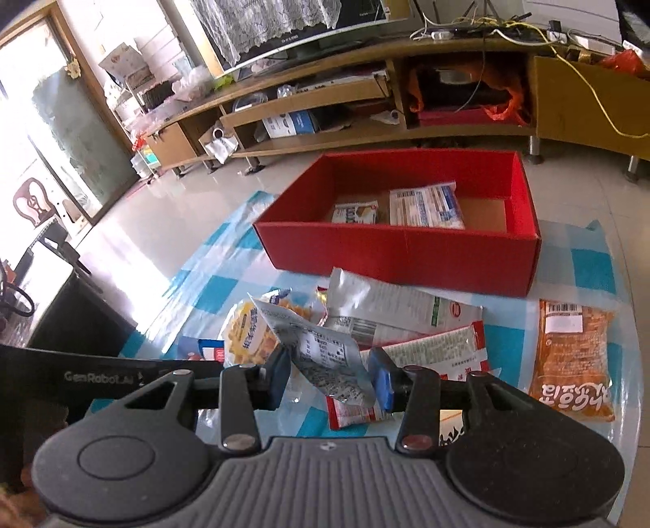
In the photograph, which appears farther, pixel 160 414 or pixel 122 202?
pixel 122 202

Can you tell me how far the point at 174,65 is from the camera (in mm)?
1198

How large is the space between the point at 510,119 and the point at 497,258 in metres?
0.706

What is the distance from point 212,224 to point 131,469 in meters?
1.165

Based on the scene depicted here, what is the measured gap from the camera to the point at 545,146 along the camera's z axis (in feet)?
2.467

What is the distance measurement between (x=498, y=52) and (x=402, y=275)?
864 mm

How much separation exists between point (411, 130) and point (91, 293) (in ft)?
2.926

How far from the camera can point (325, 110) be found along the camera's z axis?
98.2 centimetres

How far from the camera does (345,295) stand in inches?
10.03

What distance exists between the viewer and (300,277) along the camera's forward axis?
34.9 centimetres

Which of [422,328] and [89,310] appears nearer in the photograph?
[422,328]

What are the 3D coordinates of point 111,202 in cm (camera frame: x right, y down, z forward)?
(-193.8, -71.5, 213.6)

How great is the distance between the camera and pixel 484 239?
8.39 inches

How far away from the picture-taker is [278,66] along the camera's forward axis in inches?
39.49

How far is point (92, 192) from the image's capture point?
200.6 centimetres

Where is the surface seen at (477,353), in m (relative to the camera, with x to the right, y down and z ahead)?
(0.113, 0.054, 0.206)

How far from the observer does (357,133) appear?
0.909 metres

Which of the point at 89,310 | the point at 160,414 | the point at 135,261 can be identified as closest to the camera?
the point at 160,414

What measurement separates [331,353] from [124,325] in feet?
1.386

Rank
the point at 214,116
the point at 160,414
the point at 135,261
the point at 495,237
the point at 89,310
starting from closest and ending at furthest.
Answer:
the point at 160,414 < the point at 495,237 < the point at 89,310 < the point at 135,261 < the point at 214,116

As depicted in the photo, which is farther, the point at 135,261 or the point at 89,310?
the point at 135,261

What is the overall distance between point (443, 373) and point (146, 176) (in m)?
2.634

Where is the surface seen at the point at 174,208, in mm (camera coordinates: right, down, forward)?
(-797, -389, 1403)
